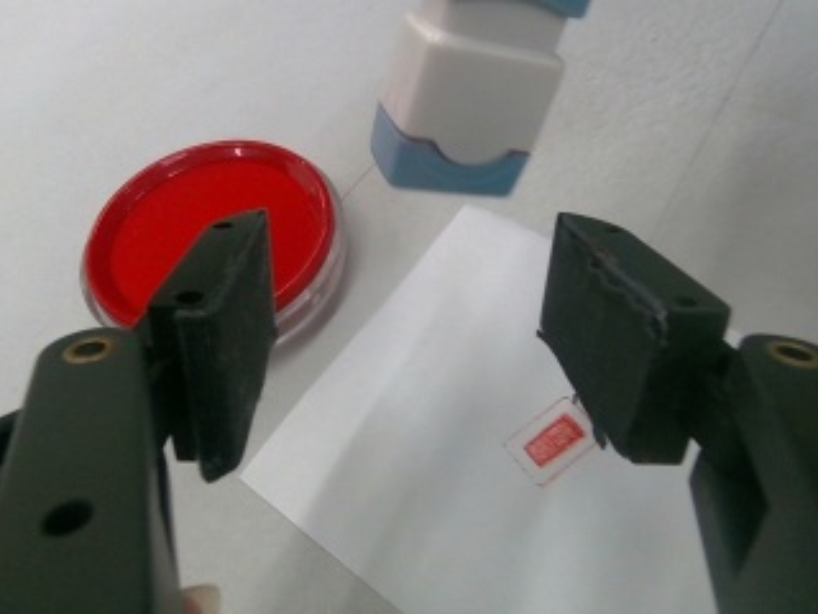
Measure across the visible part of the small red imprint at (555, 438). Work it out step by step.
Actual size ≈ 1.5 cm
Opposite edges: (531, 458), (577, 422)
Size in the image = √((577 - 531)² + (458 - 422)²) = 58 px
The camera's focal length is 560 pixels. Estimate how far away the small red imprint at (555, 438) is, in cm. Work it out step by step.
Depth = focal length · actual size / size in the image = 560 · 1.5 / 58 = 14.5 cm
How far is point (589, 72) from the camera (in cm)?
21.3
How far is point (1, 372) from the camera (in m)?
0.164
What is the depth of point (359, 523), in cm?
13.0
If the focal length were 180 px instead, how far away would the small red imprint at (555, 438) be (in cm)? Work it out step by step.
Depth = focal length · actual size / size in the image = 180 · 1.5 / 58 = 4.7 cm
